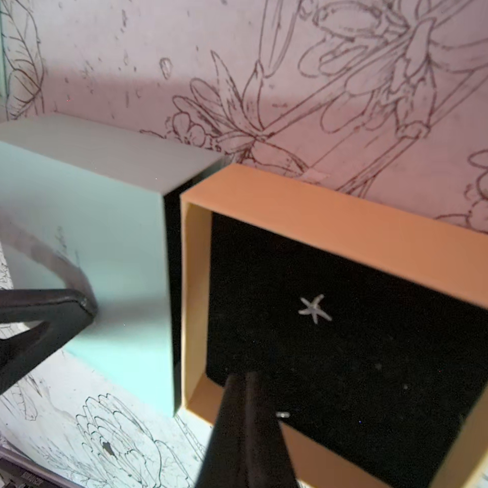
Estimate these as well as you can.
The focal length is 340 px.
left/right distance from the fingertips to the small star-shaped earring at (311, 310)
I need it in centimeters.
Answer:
1.9 right
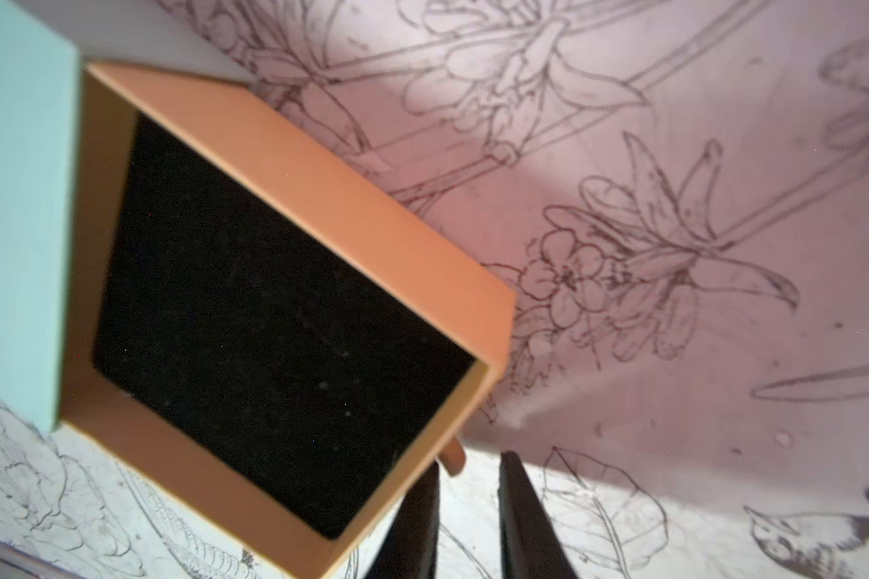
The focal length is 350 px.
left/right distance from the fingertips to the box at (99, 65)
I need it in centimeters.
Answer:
5.8 left
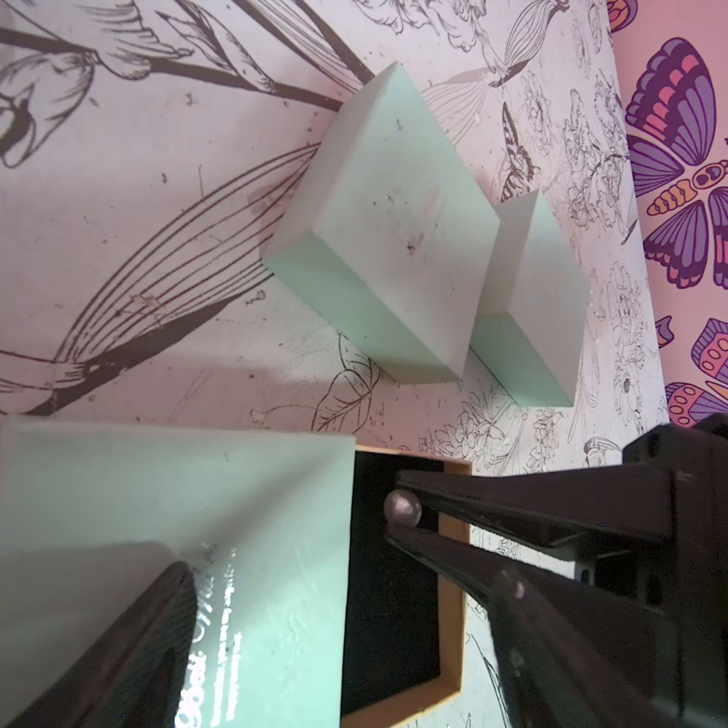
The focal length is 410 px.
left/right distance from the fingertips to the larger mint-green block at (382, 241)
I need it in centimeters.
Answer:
1.4 right
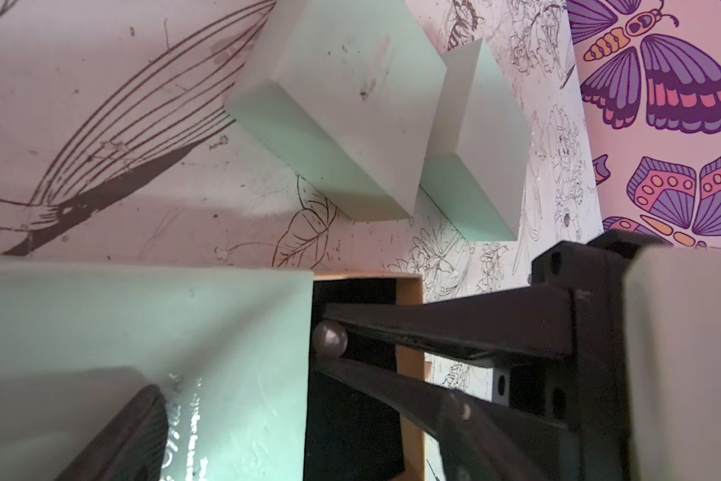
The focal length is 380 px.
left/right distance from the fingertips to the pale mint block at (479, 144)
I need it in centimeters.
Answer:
10.6 right
